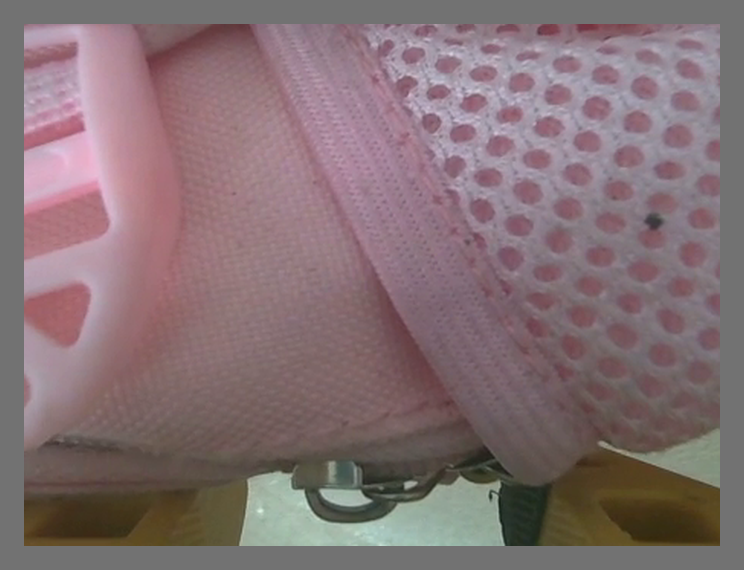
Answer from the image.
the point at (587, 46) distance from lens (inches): 2
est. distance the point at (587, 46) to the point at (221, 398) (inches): 2
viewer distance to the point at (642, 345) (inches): 2
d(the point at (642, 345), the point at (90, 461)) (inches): 2
